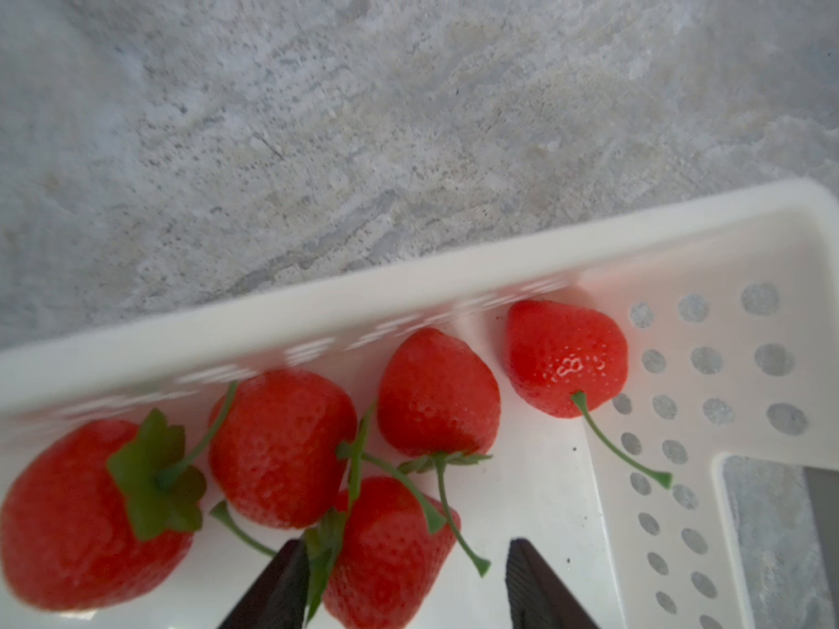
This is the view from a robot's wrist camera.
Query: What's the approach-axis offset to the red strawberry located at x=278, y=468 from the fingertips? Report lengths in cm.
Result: 0.7 cm
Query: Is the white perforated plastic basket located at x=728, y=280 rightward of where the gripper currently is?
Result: yes
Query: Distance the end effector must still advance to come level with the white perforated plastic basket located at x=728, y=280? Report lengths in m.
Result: 0.030 m
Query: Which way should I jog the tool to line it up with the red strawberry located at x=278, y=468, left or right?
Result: left
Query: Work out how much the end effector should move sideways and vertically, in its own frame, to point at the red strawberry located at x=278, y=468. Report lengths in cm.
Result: left 3.2 cm and up 2.0 cm
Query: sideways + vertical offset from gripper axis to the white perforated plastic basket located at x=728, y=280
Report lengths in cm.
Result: right 8.2 cm and up 5.8 cm
